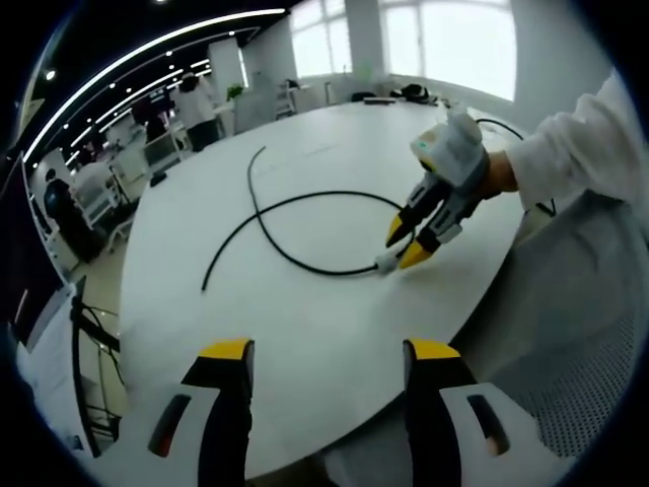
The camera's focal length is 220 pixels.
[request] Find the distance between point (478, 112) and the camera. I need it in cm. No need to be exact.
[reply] 114 centimeters
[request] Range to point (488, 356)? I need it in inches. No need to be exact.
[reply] 7 inches
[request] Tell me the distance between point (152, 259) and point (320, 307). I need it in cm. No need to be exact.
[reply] 40 centimeters
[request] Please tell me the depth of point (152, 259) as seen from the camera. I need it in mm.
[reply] 368 millimeters
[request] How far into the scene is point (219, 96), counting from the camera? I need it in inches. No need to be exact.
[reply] 144 inches
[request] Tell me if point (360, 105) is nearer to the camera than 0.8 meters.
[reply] no
